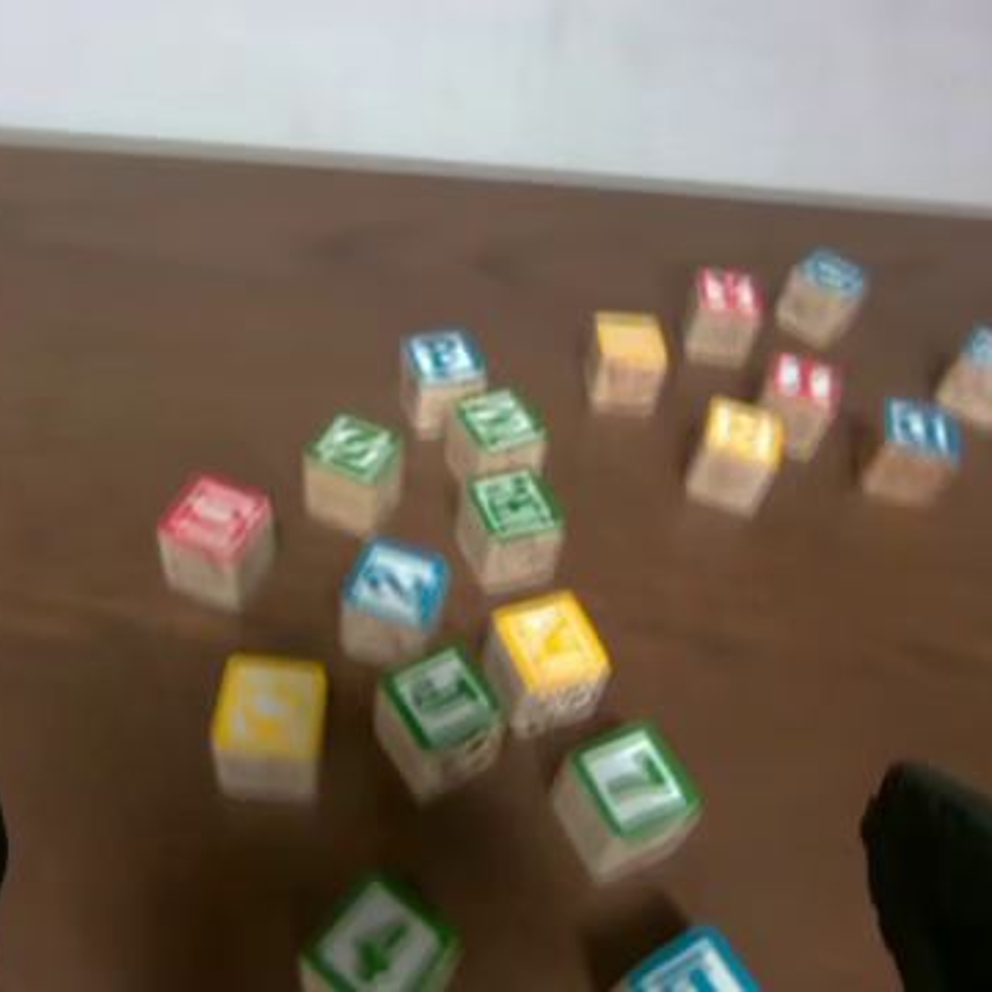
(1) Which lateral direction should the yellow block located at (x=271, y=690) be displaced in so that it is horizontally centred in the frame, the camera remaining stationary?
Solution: right
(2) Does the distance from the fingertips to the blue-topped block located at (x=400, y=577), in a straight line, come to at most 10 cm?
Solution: Nope.
